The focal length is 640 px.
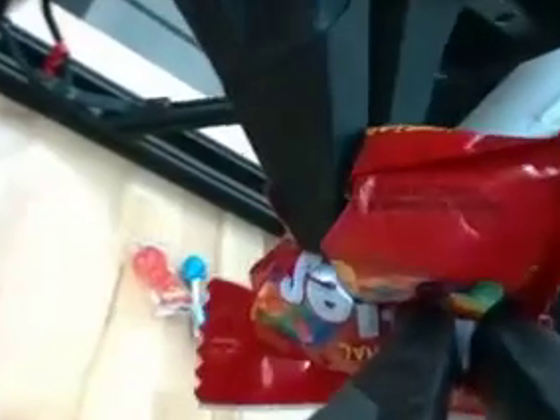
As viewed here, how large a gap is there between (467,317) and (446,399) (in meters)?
0.028

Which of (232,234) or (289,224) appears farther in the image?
(232,234)

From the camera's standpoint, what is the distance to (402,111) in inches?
4.78

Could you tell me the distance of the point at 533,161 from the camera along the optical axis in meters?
0.093

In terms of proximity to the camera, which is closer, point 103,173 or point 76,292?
point 76,292

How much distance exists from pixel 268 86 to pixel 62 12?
625 millimetres

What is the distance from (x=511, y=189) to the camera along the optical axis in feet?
0.307

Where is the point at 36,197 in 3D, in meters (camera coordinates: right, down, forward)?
(-0.173, -0.009, 0.510)

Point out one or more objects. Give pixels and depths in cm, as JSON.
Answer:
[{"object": "red packet", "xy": [475, 207], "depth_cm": 9.6}]

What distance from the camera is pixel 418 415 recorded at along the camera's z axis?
0.211ft

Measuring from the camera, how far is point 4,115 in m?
0.548

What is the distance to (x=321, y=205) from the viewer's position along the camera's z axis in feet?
0.364

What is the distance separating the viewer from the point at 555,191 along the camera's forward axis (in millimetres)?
92

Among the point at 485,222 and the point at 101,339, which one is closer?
the point at 485,222

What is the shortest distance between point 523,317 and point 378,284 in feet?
0.078

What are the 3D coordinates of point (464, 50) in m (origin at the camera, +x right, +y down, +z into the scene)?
(0.060, -0.052, 0.203)

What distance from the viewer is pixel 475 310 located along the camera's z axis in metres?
0.097
